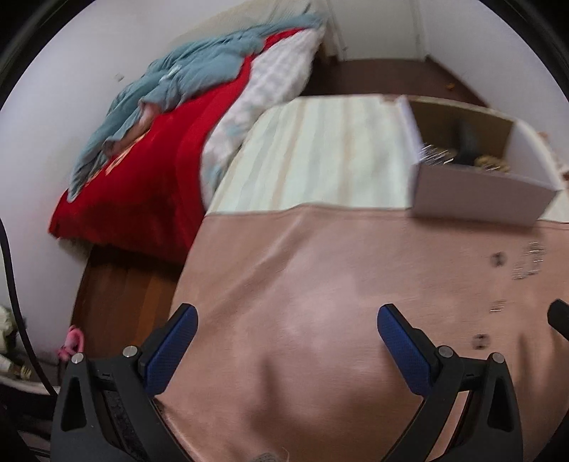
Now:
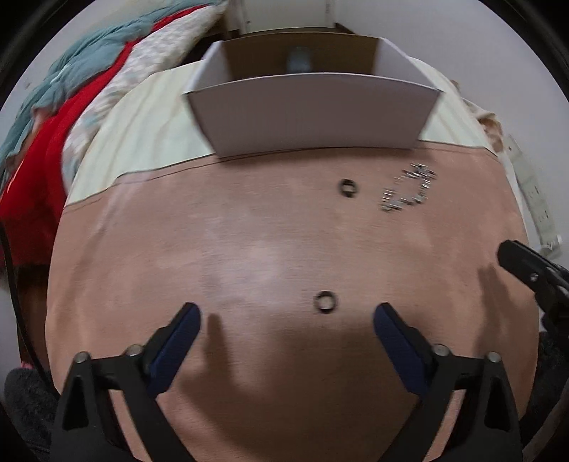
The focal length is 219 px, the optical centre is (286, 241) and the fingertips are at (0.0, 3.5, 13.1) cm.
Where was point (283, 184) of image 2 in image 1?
[459, 248]
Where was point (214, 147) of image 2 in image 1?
[413, 206]
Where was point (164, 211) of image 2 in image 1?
[362, 251]
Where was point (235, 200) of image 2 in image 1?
[428, 256]
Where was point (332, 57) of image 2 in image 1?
[482, 131]
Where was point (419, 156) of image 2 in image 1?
[536, 234]
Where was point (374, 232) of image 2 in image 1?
[509, 294]
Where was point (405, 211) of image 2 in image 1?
[526, 279]
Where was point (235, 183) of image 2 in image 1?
[427, 241]
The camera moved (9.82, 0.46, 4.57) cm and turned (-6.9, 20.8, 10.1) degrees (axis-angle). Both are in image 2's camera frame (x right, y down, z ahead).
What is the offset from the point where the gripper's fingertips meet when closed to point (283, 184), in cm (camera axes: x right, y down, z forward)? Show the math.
In image 1: (459, 248)
Lens distortion: too large to triangulate
Estimated depth ~ 15.9 cm
Right of the camera ~ -0.2 cm
Down from the camera ~ -4.3 cm
Offset = (right, down, depth) - fingertips = (-0.2, -4.3, 15.9) - (0.0, 3.5, 13.1) = (-0.2, -7.8, 2.8) cm
If I closed now, would that point be between the fingertips? no
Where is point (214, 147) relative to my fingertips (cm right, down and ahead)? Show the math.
In image 1: (413, 206)
Lens distortion: too large to triangulate
Estimated depth ~ 15.9 cm
Right of the camera ~ -5.8 cm
Down from the camera ~ -7.6 cm
Offset = (right, down, depth) - fingertips = (-5.8, -7.6, 15.9) - (0.0, 3.5, 13.1) = (-5.8, -11.1, 2.8) cm
If I closed now, would that point be between the fingertips? no
